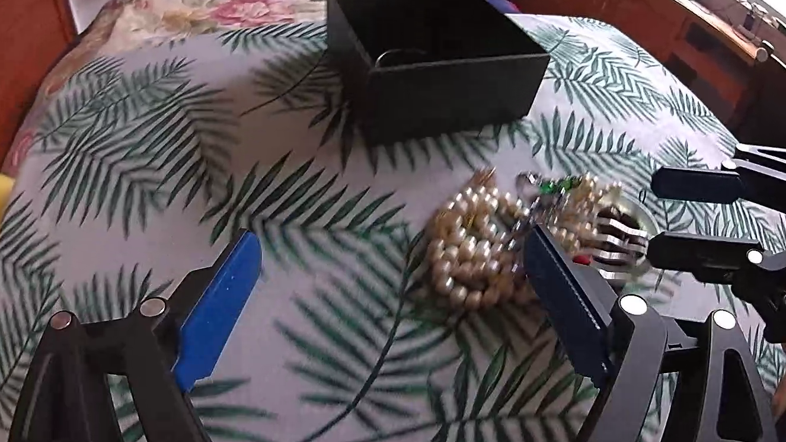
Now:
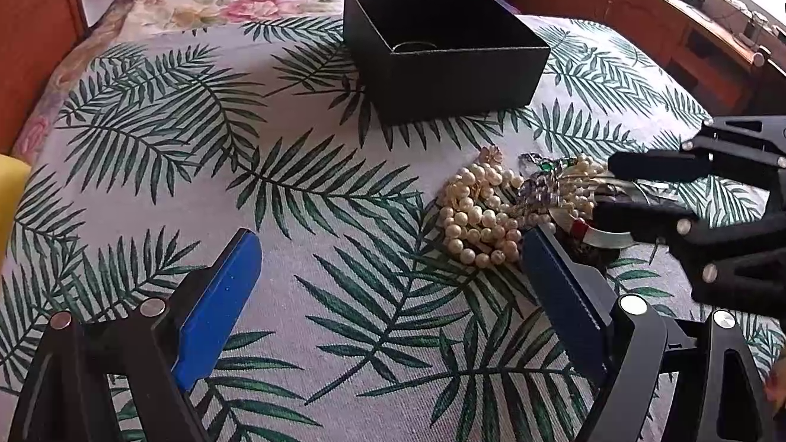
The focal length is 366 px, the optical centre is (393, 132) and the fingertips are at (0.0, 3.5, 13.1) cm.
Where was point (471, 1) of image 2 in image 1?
[461, 5]
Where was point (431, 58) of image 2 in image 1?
[417, 72]
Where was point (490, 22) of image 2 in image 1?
[482, 26]
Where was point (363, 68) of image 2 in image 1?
[347, 80]
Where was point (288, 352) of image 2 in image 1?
[267, 401]
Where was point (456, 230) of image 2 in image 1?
[446, 267]
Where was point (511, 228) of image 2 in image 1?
[506, 263]
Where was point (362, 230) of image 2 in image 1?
[343, 267]
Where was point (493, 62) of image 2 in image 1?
[486, 72]
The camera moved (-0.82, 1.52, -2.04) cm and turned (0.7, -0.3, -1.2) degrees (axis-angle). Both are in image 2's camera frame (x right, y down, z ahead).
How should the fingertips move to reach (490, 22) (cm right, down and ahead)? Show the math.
Same point in image 1: (482, 26)
Lens distortion: too large to triangulate
Depth by eye ≈ 30.5 cm
Right of the camera ≈ 8.6 cm
Down from the camera ≈ -9.8 cm
Offset = (right, down, depth) - fingertips = (8.6, -9.8, 30.5) - (0.0, 3.5, 13.1) = (8.6, -13.3, 17.4) cm
If I closed now, would that point be between the fingertips? no
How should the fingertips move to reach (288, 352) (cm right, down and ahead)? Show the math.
Same point in image 1: (267, 401)
Lens distortion: too large to triangulate
Depth by eye ≈ 13.1 cm
Right of the camera ≈ -4.5 cm
Down from the camera ≈ 9.4 cm
Offset = (right, down, depth) - fingertips = (-4.5, 9.4, 13.1) - (0.0, 3.5, 13.1) = (-4.5, 5.9, 0.0) cm
If I closed now, would that point be between the fingertips? no
